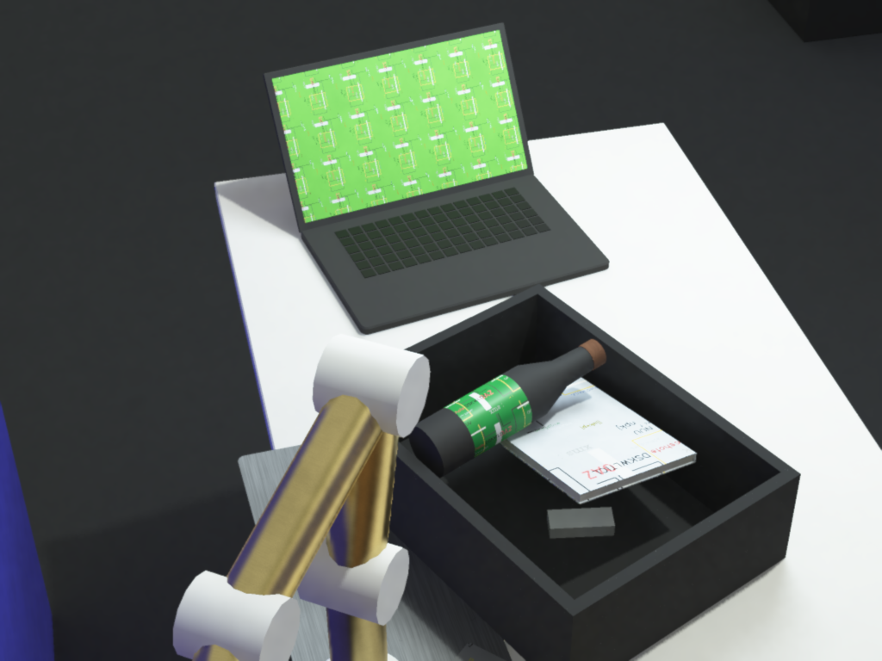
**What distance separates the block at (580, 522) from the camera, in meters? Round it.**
about 1.7 metres

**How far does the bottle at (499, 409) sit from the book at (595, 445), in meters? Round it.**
about 0.1 metres

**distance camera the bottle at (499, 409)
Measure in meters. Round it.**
about 1.6 metres

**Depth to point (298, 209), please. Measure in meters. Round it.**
about 2.1 metres

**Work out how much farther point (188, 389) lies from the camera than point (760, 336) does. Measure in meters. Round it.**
about 1.2 metres

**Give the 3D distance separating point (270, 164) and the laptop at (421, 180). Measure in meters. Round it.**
about 1.7 metres

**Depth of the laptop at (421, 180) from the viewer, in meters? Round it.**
about 2.1 metres

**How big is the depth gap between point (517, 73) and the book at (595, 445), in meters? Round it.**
about 2.5 metres

